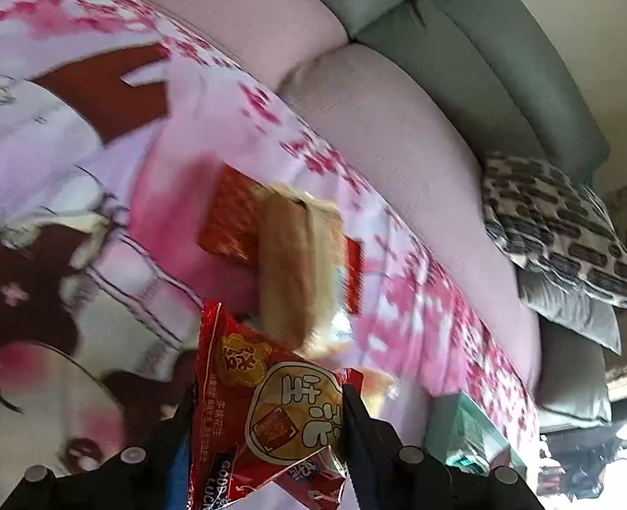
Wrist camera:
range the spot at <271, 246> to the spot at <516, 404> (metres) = 0.504
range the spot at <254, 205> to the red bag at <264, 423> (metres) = 0.140
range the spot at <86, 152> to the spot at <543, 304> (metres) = 0.730
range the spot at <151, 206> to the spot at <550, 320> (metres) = 0.774
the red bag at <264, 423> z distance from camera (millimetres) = 90
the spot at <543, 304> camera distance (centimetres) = 55.5
